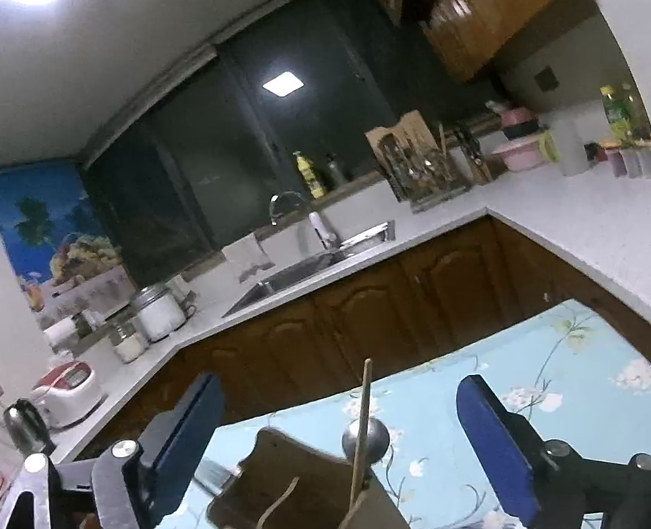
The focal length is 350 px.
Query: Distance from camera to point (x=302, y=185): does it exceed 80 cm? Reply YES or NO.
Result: YES.
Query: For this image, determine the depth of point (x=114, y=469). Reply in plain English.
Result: From the look of it, point (x=114, y=469) is 7 cm from the camera.
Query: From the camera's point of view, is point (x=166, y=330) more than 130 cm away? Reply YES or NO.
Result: YES.
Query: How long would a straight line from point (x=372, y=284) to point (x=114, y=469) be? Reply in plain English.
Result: The 3D distance between point (x=372, y=284) and point (x=114, y=469) comes to 120 cm.
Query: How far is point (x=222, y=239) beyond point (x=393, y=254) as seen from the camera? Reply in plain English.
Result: The additional distance from the camera to point (x=222, y=239), beyond point (x=393, y=254), is 90 cm.
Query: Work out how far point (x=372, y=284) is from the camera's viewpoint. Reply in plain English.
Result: Relative to the camera, point (x=372, y=284) sits at a depth of 124 cm.
